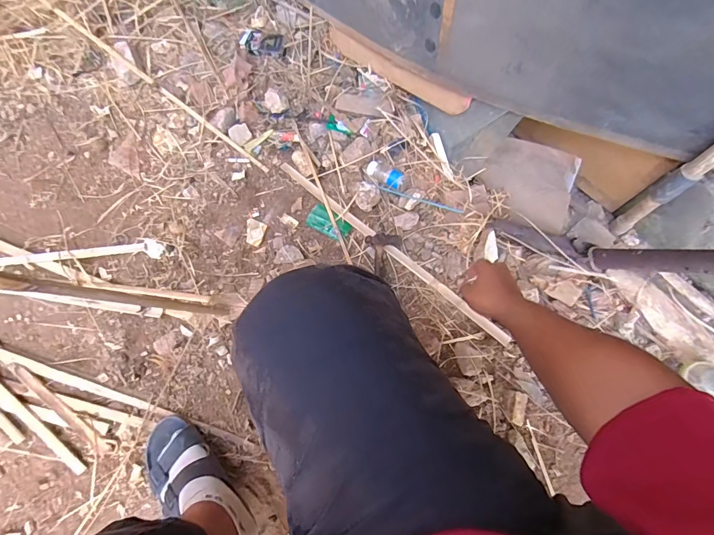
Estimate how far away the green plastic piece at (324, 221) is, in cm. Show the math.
Edge pixels: (310, 211), (347, 236)
Actual size ≈ 9.9 cm
Apparent size = √((347 - 310)² + (236 - 211)²) = 45 px
Focal length ≈ 380 px
Distance = focal length · actual size / apparent size = 380 · 9.9 / 45 = 83.6 cm
